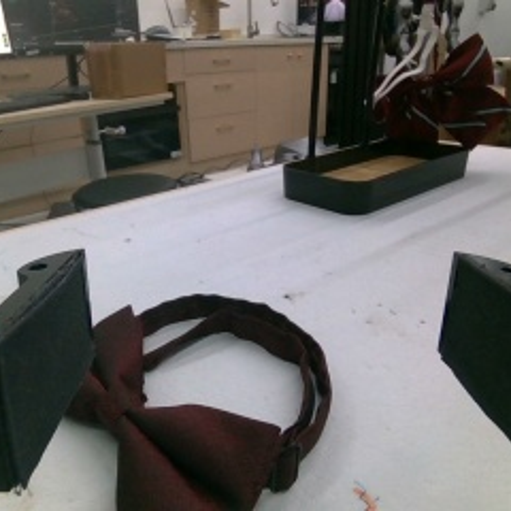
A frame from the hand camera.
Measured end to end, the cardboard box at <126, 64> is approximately twenty-seven centimetres.
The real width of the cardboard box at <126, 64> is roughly seventeen centimetres.
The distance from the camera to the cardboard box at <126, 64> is one hundred fifty-eight centimetres.
